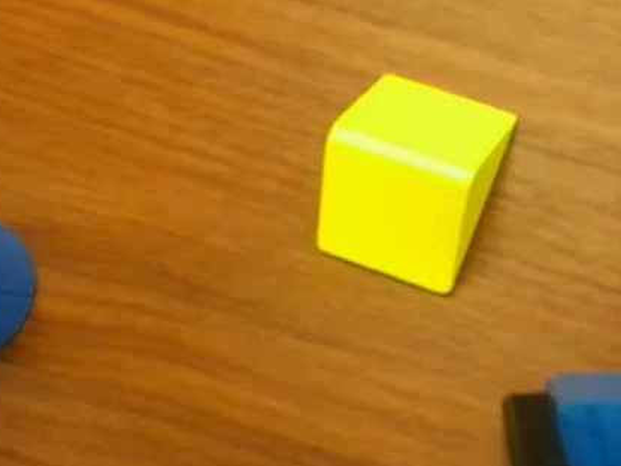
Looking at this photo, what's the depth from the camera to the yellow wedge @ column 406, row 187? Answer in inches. It's roughly 8.1 inches from the lens.
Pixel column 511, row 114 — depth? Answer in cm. Approximately 21.8 centimetres.
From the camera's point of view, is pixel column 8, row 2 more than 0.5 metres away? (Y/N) N
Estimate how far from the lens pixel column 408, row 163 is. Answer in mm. Approximately 203 millimetres.
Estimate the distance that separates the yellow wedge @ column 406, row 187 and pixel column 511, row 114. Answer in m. roughly 0.030 metres
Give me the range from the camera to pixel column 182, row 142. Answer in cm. Depth: 24.0 centimetres.
